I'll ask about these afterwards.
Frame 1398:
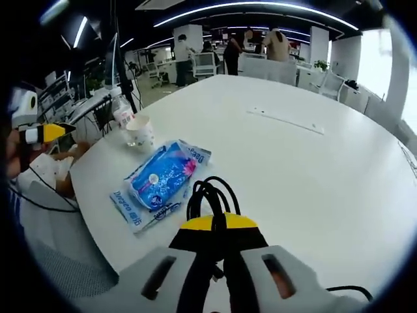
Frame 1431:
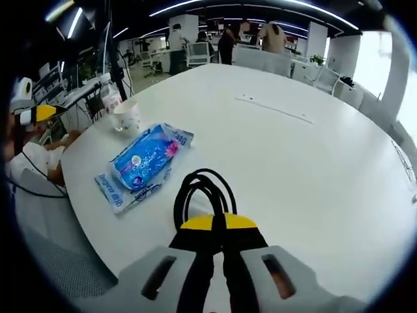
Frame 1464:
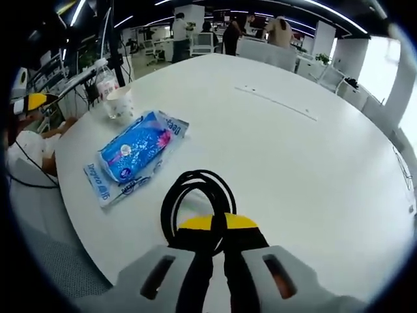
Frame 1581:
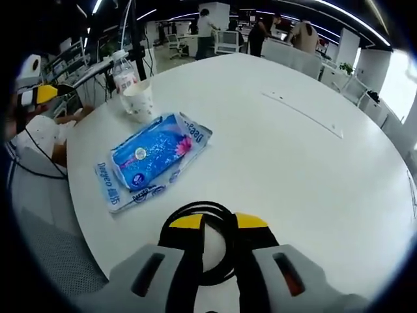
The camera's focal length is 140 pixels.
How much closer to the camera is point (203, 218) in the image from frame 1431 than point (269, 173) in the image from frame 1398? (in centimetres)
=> 17.1 centimeters
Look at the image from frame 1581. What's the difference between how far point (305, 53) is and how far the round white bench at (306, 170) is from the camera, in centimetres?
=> 43.8 centimeters
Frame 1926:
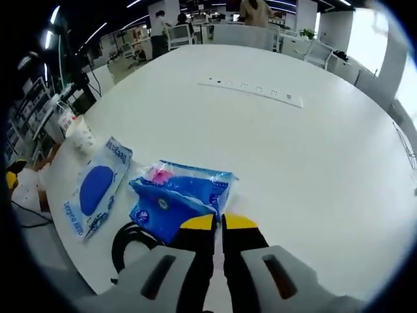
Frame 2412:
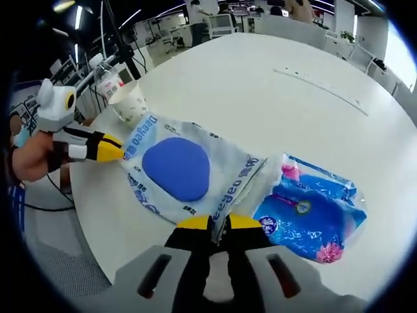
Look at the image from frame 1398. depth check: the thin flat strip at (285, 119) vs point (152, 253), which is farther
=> the thin flat strip at (285, 119)
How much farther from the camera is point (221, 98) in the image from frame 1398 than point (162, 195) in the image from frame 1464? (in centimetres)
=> 39.2 centimeters
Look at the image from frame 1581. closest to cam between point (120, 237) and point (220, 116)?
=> point (120, 237)
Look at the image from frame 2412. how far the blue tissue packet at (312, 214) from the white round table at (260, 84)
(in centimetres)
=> 26.2 centimeters
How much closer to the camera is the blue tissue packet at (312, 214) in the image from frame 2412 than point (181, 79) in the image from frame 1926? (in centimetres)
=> 33.1 centimeters
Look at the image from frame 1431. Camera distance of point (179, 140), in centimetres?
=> 27.9 centimeters
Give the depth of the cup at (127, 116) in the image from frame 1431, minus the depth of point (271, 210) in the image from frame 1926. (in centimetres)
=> 7.9 centimeters
